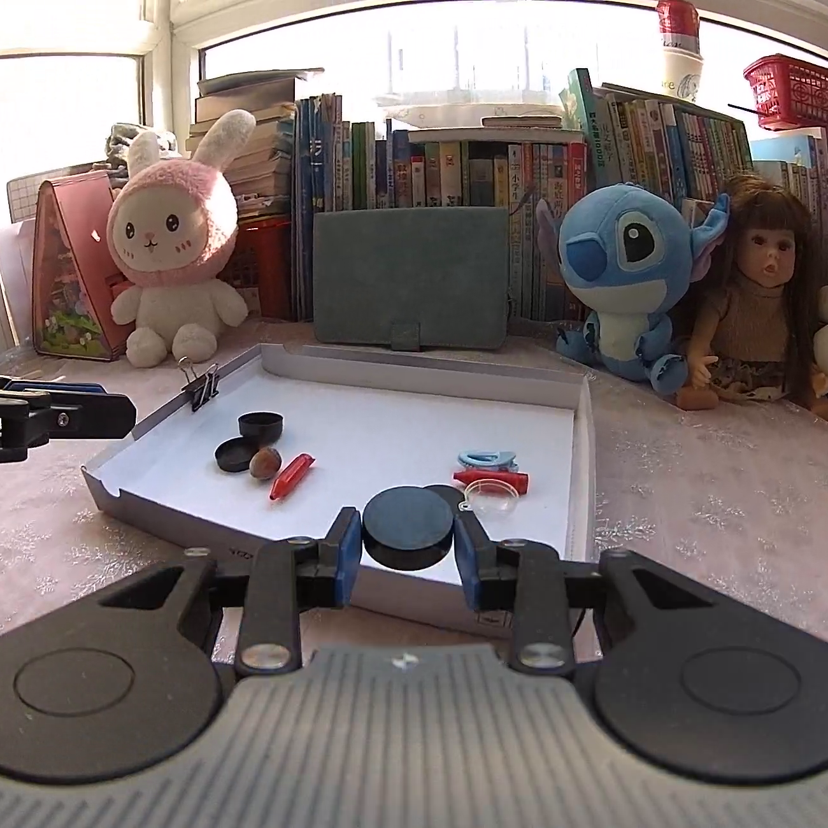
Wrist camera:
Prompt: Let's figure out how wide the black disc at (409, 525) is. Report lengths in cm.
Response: 2.4 cm.

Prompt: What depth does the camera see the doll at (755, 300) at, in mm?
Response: 364 mm.

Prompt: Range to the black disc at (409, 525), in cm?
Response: 12.2 cm.

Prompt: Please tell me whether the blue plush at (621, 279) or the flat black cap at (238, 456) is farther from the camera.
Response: The blue plush.

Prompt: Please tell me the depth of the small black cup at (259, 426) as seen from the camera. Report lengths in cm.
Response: 32.9 cm.

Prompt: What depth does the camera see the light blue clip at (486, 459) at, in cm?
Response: 30.0 cm.

